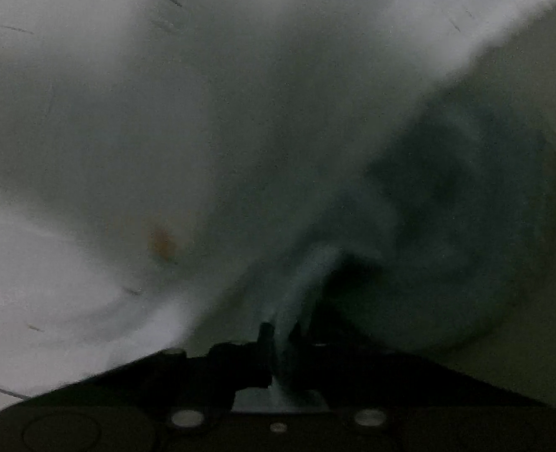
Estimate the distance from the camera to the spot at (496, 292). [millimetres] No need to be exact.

~165 mm

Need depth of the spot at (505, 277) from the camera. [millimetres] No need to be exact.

~163 mm

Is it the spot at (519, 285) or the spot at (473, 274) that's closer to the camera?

the spot at (519, 285)

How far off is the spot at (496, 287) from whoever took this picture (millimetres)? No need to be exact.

~166 mm

